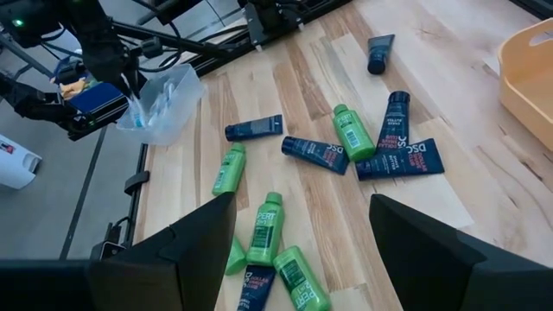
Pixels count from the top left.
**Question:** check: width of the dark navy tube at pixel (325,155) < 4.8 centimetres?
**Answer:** Yes.

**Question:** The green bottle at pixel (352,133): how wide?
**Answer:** 3.9 centimetres.

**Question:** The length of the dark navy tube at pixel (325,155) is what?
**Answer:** 10.4 centimetres.

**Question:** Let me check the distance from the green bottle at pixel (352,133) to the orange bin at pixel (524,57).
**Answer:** 21.9 centimetres.

